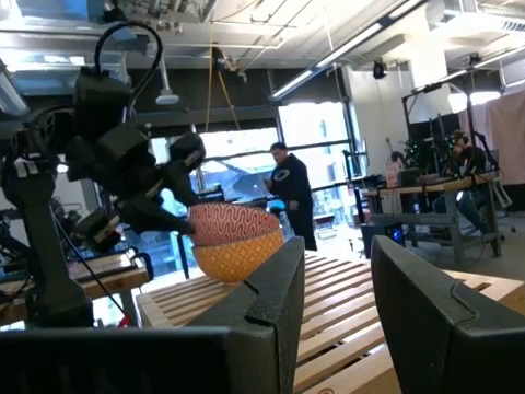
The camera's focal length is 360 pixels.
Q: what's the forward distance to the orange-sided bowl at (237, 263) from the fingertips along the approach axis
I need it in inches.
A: roughly 10.9 in
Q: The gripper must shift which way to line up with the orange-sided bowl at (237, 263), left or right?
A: left
